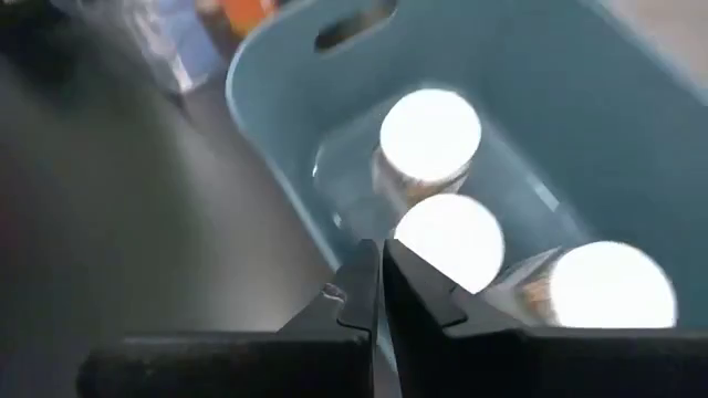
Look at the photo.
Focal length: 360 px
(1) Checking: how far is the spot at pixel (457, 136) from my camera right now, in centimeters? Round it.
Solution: 17 cm
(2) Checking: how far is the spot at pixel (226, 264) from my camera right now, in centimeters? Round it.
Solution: 27 cm
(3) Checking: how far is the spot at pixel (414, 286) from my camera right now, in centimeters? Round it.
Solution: 7 cm
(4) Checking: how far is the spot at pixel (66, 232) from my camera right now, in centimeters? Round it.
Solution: 28 cm
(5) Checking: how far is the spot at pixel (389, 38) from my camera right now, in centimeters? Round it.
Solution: 24 cm
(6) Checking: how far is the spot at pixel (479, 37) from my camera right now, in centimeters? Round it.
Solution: 25 cm
